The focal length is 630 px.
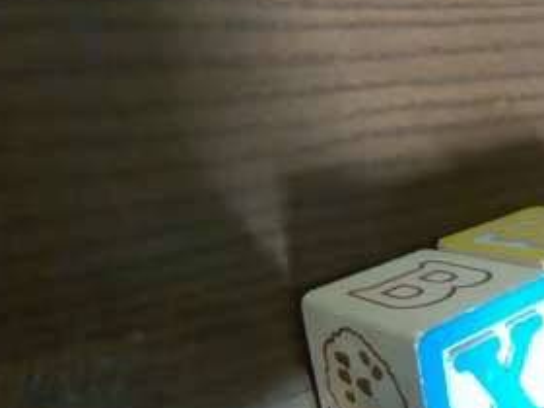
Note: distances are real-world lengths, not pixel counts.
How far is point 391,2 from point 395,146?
0.026 meters

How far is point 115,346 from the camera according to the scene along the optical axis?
9.6 centimetres

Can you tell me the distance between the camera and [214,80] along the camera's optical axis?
0.330 ft

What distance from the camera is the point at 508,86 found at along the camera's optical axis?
128 millimetres

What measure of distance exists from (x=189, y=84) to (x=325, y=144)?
0.025 metres

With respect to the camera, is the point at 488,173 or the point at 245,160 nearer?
the point at 245,160

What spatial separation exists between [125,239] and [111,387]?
22 mm

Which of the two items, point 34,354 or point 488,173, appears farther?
point 488,173

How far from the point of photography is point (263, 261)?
0.347 feet

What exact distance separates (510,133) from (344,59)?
0.142ft

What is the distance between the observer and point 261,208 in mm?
105

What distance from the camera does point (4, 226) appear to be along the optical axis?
0.089m

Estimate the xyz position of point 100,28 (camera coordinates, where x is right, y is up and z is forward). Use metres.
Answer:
(-0.024, 0.025, 0.093)

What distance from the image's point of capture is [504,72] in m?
0.127

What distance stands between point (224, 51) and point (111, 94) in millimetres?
19

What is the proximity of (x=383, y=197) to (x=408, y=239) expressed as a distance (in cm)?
1.0

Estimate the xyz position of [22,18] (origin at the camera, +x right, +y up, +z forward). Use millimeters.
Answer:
(-32, 24, 89)

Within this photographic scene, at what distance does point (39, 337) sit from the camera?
0.300 feet

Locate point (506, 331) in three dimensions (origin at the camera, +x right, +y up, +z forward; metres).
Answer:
(0.034, -0.018, 0.087)

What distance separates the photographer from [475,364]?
0.085 m
